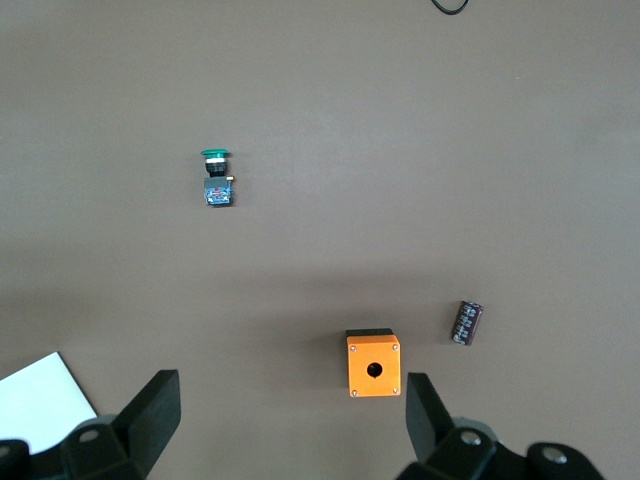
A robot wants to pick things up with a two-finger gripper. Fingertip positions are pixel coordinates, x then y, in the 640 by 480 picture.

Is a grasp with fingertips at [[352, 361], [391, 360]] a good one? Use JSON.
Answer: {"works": false, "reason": "too_narrow"}

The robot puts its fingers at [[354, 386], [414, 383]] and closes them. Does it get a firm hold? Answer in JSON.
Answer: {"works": false, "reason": "finger_hits_object"}

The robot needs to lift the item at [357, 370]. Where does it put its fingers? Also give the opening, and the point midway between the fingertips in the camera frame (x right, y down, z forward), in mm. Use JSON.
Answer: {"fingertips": [[341, 361], [402, 360]], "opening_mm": 90, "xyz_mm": [72, 176, 567]}

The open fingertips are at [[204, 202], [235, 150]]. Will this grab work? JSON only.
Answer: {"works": true}

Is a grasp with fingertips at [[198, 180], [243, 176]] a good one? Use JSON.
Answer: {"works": true}

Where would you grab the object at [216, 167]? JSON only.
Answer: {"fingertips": [[201, 178], [241, 176]]}

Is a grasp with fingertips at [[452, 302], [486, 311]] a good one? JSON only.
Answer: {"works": true}

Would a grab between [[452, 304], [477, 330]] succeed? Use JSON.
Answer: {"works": true}

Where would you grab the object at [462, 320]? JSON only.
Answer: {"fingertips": [[456, 346], [475, 295]]}

